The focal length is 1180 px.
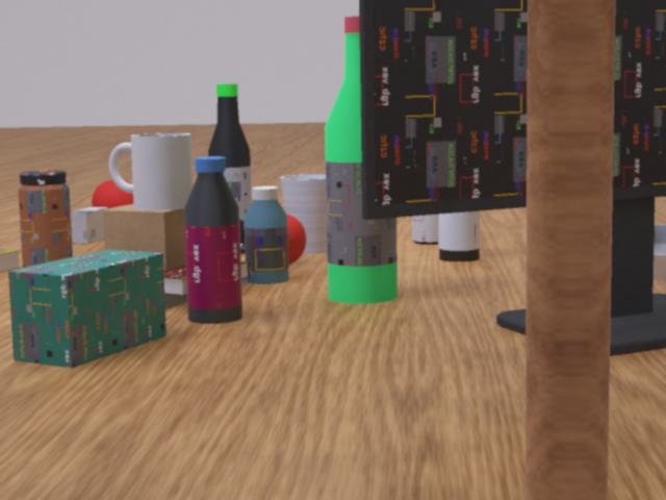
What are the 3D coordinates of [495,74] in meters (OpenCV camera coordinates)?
(0.140, -0.150, 1.009)

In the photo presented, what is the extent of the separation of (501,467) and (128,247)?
2.178 feet

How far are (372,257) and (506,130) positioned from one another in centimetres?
27.4

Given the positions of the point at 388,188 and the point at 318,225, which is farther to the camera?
the point at 318,225

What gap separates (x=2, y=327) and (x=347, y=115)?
1.347 feet

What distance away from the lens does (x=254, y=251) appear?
54.22 inches

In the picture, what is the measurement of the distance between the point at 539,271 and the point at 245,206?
4.240 feet

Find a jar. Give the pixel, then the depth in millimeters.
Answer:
[45, 217], 1428 millimeters

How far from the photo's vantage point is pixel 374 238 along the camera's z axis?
1243 mm

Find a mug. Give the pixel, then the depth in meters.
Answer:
(156, 170), 1.272 meters

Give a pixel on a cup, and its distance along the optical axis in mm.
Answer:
(308, 207), 1590 mm

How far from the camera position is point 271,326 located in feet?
3.76

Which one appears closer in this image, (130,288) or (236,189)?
(130,288)

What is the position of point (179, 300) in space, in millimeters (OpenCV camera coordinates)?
(-165, 54, 1264)

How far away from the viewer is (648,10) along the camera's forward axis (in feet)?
3.51

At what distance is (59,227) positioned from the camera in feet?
4.72

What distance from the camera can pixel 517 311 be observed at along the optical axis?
1144mm

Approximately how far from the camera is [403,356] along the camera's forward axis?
1.01 metres

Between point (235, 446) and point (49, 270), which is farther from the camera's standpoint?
point (49, 270)

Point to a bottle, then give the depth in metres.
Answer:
(266, 238), 1.371 metres

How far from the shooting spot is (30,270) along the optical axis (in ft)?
3.33
